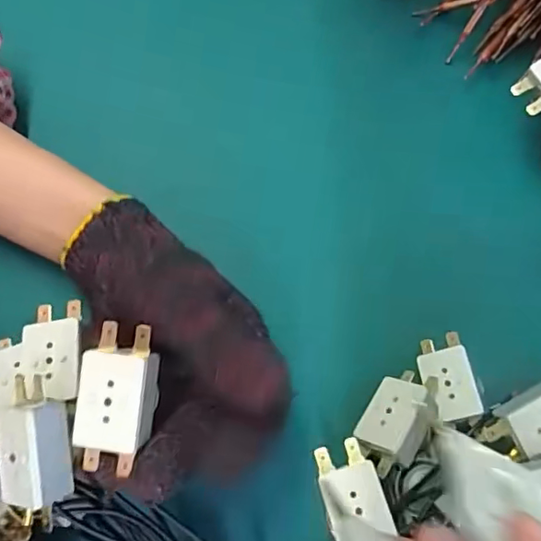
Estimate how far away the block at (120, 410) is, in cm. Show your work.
Opposite edges: (142, 324), (122, 479)
Actual size ≈ 6.4 cm
Size in pixels = √((142 − 122)² + (479 − 324)²) = 156 px
Focal length ≈ 540 px
Distance = focal length × actual size / size in pixels = 540 × 6.4 / 156 = 22.2 cm
